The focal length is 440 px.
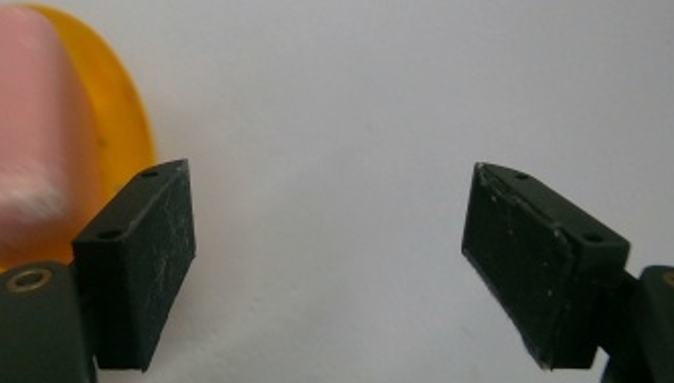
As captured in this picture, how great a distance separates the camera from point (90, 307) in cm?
7.2

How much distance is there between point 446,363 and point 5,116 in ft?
0.59

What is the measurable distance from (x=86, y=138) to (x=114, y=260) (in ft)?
0.29

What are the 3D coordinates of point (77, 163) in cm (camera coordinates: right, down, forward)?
(-7.7, -0.9, 12.5)

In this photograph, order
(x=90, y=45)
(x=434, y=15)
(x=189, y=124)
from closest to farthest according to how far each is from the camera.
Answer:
(x=90, y=45)
(x=189, y=124)
(x=434, y=15)

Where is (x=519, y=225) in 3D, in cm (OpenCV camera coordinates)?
(3.6, 0.7, 8.9)

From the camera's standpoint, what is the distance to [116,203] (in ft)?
0.27

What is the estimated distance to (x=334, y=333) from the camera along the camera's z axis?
18.1cm

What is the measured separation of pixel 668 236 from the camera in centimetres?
24.0

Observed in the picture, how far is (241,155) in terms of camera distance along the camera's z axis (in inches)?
8.37

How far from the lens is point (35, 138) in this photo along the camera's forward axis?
113 millimetres

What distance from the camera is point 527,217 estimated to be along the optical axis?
0.286ft

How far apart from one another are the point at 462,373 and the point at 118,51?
230 millimetres

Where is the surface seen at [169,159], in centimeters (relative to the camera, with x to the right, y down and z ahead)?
(-8.0, -1.5, 20.4)

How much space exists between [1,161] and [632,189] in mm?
285

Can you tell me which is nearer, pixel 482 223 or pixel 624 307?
pixel 624 307

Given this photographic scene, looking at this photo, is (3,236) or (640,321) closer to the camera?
(640,321)

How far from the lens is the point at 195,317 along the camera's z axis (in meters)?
0.17

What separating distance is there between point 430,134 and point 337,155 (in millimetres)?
54

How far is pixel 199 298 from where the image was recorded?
17.6 centimetres

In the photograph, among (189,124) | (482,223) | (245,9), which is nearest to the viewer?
(482,223)

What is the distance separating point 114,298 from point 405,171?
0.17m

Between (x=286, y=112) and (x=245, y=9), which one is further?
(x=245, y=9)
